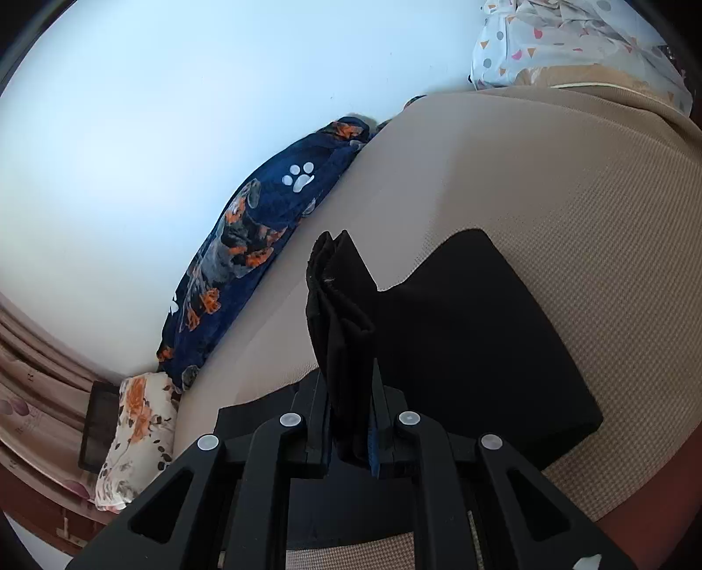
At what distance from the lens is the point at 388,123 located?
1.604ft

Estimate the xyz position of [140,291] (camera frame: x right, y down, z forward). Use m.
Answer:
(-0.688, -0.020, 0.692)

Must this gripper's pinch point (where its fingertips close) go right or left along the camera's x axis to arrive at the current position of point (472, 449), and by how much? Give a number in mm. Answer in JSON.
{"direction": "right", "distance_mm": 36}

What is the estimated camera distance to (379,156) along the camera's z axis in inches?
16.89

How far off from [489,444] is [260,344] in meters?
0.41

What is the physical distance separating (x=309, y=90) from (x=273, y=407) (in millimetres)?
636

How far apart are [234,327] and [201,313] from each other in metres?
0.10

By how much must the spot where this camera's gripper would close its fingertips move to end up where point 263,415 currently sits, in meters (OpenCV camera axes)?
(-0.104, 0.106, 0.161)

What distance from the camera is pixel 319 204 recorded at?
538 mm

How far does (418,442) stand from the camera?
0.07 meters

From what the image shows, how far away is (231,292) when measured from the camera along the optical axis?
1.880 feet

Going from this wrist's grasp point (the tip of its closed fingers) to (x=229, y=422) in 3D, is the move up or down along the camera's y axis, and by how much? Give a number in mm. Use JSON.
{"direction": "down", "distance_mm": 151}

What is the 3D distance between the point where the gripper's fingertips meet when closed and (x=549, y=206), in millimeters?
185

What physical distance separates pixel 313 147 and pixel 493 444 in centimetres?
60.4

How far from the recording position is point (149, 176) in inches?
19.85

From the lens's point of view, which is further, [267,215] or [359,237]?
[267,215]

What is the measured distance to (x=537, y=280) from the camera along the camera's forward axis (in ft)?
0.47

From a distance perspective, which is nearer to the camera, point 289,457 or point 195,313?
point 289,457

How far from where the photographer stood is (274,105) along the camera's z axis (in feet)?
1.61

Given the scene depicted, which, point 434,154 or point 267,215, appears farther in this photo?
point 267,215

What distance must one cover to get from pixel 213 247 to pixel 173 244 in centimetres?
21.2

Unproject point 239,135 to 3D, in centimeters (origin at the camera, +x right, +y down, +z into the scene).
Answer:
(-26.0, -38.2, 51.5)

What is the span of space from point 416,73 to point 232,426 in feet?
2.71

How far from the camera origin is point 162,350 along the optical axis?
72.1 centimetres

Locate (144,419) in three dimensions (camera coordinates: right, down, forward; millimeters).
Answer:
(-742, 443, 689)

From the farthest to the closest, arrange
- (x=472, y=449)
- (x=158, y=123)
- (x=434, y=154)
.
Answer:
1. (x=158, y=123)
2. (x=434, y=154)
3. (x=472, y=449)

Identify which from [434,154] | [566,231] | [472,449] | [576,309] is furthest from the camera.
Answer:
[434,154]
